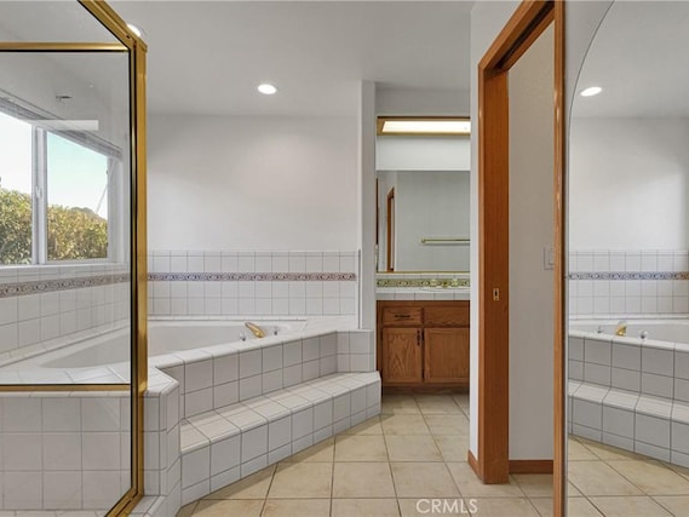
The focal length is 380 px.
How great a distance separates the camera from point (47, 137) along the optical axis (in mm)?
1902

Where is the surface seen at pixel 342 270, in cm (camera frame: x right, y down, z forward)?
(-2, 12, 368)

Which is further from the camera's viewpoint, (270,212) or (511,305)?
(270,212)

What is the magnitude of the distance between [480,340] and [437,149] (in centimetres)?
227

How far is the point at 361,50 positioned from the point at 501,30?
1.01m

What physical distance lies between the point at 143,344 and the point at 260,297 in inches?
76.0

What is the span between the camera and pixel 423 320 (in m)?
3.15

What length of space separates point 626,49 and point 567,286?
0.67 m

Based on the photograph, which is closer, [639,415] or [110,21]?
[639,415]

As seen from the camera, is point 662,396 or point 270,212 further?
point 270,212

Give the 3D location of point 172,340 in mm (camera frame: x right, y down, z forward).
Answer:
(-1493, 714, 3332)

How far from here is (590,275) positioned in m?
1.13

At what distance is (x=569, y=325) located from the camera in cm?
121

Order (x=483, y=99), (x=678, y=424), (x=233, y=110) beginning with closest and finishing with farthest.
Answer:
1. (x=678, y=424)
2. (x=483, y=99)
3. (x=233, y=110)

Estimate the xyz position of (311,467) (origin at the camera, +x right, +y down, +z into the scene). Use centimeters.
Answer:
(-18, 112, 206)

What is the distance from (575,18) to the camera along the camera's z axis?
3.86 ft

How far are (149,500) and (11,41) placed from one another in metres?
2.21

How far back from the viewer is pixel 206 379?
2129mm

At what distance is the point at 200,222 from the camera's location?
12.1ft

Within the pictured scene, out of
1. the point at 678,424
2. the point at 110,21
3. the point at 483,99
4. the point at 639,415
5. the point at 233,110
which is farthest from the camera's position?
the point at 233,110

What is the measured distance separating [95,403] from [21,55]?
168 centimetres

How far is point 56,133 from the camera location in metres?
1.95

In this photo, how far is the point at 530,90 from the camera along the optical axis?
194cm
